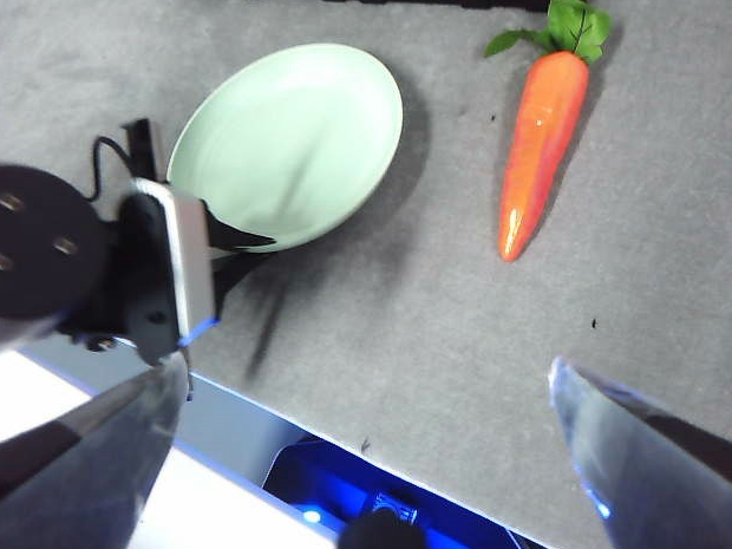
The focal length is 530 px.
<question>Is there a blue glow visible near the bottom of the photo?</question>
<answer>Yes, a blue glow is visible near the bottom of the photo.</answer>
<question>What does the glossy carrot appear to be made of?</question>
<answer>The carrot appears to be made of painted plastic or a similar artificial material.</answer>
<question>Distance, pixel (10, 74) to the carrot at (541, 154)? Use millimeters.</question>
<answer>620</answer>
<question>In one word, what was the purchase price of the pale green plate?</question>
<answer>Unknown</answer>
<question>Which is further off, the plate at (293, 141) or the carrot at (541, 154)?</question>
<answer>plate</answer>
